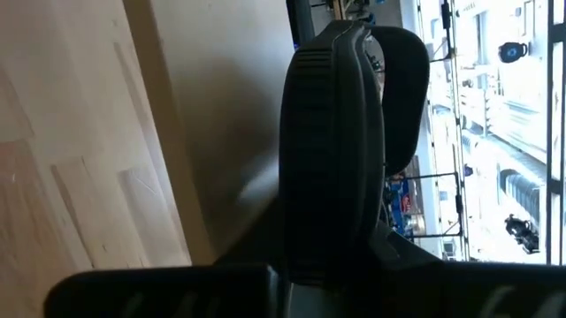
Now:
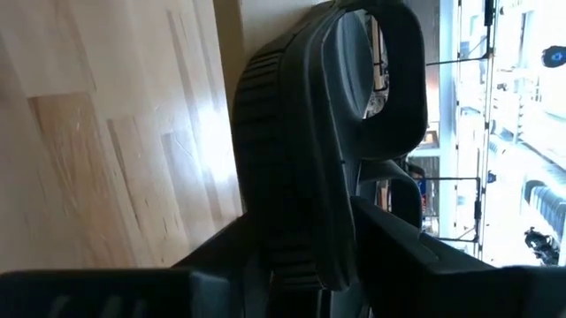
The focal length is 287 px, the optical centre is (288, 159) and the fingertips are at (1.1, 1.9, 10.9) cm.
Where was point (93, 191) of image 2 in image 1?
[37, 245]
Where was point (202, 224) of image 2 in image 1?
[172, 261]
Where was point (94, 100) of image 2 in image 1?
[32, 147]
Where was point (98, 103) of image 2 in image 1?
[38, 150]
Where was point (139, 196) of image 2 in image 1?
[95, 242]
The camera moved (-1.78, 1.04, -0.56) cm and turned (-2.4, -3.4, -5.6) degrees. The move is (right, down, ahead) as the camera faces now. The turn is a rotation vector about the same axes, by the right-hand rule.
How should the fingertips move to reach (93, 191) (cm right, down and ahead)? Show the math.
Same point in image 1: (37, 245)
Lens distortion: small
Without the rotation = (37, 245) rotated by (2.4, 3.4, 5.6) degrees = (62, 206)
Disparity in x = 62 - 93 = -31 px
Pixels from centre = 62 - 288 = -226 px
Depth = (focal length · move right - pixels from centre · move ahead) / disparity = (287 · (-1.78) - (-226) · (-0.56)) / (-31) = (-510.86 - 126.56) / (-31) = -637.42 / (-31) = 20.6 cm
Right of the camera ≈ -14.2 cm
Down from the camera ≈ 2.3 cm
From the fingertips = (right, down, depth) - fingertips = (-14.2, 2.3, 20.6) - (1.1, 1.9, 10.9) = (-15.3, 0.4, 9.7) cm
Would the fingertips close on that exact spot? no
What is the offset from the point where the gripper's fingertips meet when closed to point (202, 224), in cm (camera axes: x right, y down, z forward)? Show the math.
Same point in image 1: (172, 261)
Lens distortion: small
Without the rotation = (172, 261) rotated by (2.4, 3.4, 5.6) degrees = (184, 235)
Disparity in x = 184 - 202 = -18 px
Pixels from centre = 184 - 288 = -104 px
Depth = (focal length · move right - pixels from centre · move ahead) / disparity = (287 · (-1.78) - (-104) · (-0.56)) / (-18) = (-510.86 - 58.24) / (-18) = -569.1 / (-18) = 31.6 cm
Right of the camera = (x - centre x) · depth / focal length = (202 - 288) · 31.6 / 287 = -9.5 cm
Down from the camera = (y - centre y) · depth / focal length = (224 - 159) · 31.6 / 287 = 7.2 cm
From the fingertips = (right, down, depth) - fingertips = (-9.5, 7.2, 31.6) - (1.1, 1.9, 10.9) = (-10.6, 5.3, 20.7) cm
Would the fingertips close on that exact spot? no
